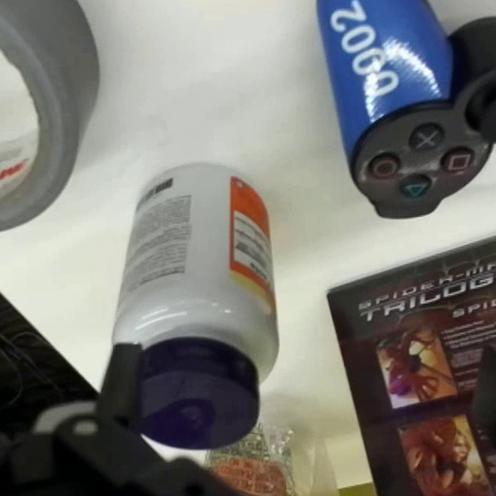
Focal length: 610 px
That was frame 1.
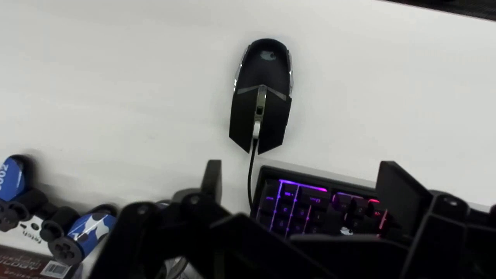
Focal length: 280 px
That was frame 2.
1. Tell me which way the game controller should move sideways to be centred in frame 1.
left
